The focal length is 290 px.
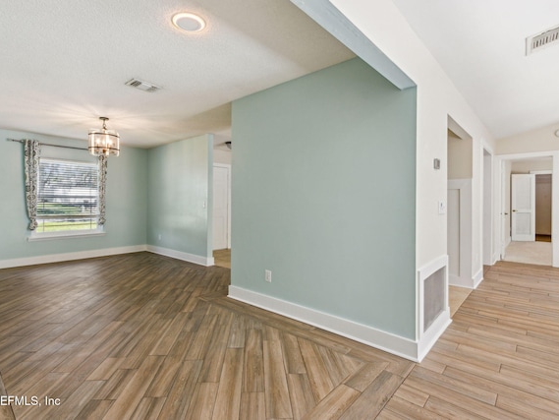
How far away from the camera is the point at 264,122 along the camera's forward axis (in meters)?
3.20

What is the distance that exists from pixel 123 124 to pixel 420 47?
13.7ft

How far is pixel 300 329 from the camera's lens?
2694mm

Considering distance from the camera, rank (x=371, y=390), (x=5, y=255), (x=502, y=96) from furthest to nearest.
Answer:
(x=5, y=255) → (x=502, y=96) → (x=371, y=390)

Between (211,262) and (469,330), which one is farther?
(211,262)

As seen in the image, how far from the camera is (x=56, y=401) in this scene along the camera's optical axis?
1.64 meters

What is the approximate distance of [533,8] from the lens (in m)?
2.09

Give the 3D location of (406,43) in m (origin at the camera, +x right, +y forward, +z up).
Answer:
(0.87, 2.02, 1.15)

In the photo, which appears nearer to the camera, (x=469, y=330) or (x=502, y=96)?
(x=469, y=330)

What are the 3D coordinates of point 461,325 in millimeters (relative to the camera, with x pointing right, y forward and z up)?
(1772, 2886, -1125)

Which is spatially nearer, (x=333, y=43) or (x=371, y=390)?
(x=371, y=390)

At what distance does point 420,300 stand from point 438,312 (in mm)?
635

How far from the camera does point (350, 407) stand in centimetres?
170

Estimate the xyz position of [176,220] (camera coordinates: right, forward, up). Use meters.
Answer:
(-2.17, 5.88, -0.23)

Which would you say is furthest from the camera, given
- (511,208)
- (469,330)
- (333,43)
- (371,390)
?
(511,208)

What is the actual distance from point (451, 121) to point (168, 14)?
116 inches

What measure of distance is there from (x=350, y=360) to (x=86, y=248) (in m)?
5.79

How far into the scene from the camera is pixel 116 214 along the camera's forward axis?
6167 millimetres

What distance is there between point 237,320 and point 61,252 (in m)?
4.63

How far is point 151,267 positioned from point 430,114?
4800 millimetres

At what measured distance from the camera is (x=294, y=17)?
195 cm

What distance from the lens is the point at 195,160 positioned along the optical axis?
5.41m

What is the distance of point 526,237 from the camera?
8.52 metres
